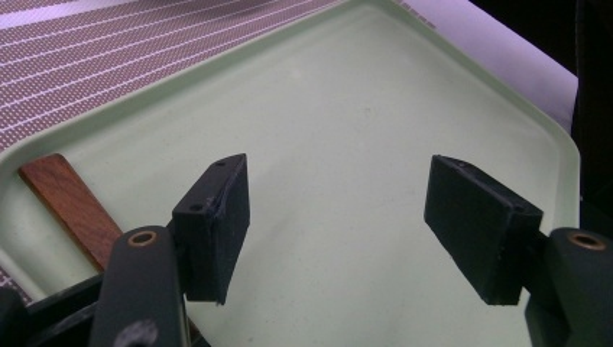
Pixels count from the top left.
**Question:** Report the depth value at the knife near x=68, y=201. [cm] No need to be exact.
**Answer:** It's roughly 12 centimeters from the lens.

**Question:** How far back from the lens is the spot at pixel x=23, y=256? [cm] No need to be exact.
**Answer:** It's roughly 11 centimeters from the lens.

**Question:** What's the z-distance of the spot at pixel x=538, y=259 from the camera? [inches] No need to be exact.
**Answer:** Close to 3 inches.

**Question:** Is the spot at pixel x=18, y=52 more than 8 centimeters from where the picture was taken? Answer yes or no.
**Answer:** Yes

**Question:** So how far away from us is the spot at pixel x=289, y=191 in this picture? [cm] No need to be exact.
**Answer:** The camera is 18 centimeters from the spot at pixel x=289, y=191.

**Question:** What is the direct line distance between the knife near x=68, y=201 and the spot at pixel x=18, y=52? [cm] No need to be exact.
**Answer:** 11 centimeters

